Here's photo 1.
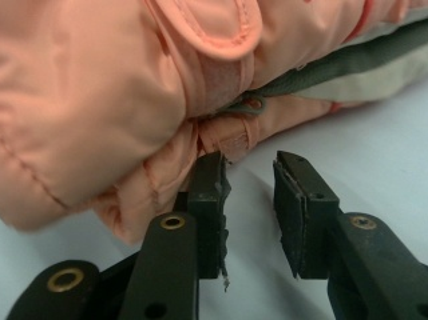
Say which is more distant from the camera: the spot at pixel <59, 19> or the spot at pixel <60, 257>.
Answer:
the spot at pixel <60, 257>
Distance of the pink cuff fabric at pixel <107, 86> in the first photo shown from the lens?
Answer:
approximately 0.062 meters
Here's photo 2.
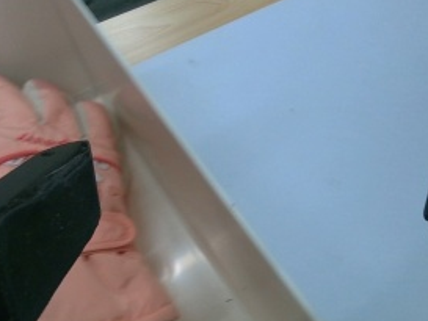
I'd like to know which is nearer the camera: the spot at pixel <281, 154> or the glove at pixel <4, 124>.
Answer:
the glove at pixel <4, 124>
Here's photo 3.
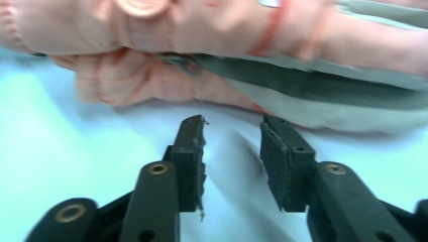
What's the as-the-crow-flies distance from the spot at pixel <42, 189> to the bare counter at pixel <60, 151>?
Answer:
approximately 0.022 meters
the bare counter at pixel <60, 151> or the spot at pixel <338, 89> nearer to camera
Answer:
the spot at pixel <338, 89>
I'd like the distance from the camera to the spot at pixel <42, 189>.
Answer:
approximately 0.117 meters
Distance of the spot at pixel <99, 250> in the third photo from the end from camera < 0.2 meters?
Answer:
yes
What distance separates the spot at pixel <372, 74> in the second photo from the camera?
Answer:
approximately 0.349 meters
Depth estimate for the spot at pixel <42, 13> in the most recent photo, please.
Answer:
approximately 0.091 meters
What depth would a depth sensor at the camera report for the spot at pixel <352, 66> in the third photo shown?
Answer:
approximately 0.088 meters
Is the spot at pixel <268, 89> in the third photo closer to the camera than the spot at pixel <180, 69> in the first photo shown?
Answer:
no
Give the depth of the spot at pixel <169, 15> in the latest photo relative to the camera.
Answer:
approximately 0.086 meters
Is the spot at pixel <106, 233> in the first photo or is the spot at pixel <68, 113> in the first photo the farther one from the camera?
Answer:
the spot at pixel <106, 233> in the first photo
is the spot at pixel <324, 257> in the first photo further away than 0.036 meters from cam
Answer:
yes
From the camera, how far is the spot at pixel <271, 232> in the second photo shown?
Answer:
approximately 0.270 meters
